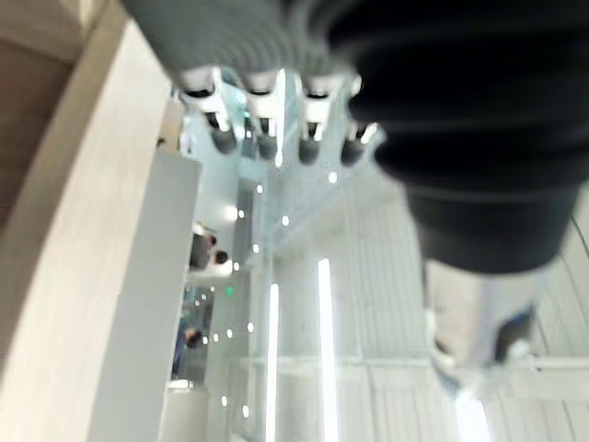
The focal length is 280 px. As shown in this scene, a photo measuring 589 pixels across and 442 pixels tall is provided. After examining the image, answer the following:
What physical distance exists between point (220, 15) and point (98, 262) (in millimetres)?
236

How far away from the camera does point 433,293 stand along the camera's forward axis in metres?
0.132

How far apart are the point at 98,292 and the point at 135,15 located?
0.260 meters

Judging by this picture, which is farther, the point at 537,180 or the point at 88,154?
the point at 88,154

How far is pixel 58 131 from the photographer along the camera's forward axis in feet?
0.411

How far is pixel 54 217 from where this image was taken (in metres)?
0.141

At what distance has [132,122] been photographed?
24.7 cm

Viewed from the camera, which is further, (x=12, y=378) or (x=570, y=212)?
(x=12, y=378)

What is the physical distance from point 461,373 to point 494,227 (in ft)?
0.355

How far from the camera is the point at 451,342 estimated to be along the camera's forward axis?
0.143 meters

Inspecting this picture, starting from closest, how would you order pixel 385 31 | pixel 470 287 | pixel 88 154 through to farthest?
pixel 385 31, pixel 470 287, pixel 88 154

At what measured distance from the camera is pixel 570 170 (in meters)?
0.047

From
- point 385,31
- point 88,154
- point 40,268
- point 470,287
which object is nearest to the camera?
point 385,31

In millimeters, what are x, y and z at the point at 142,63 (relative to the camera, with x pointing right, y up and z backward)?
(-138, 140, -240)

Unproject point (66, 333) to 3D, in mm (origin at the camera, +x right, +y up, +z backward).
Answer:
(-159, -72, -187)

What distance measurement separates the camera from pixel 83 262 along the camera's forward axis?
0.193 m

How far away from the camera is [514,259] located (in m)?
0.096

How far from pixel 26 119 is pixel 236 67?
0.114 metres

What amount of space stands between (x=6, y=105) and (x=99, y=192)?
0.088 m

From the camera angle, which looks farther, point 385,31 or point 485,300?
point 485,300

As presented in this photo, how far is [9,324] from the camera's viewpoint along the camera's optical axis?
113mm

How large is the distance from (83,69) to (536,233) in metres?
0.207

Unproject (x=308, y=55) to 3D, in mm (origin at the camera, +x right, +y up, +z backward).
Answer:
(1, 39, -64)
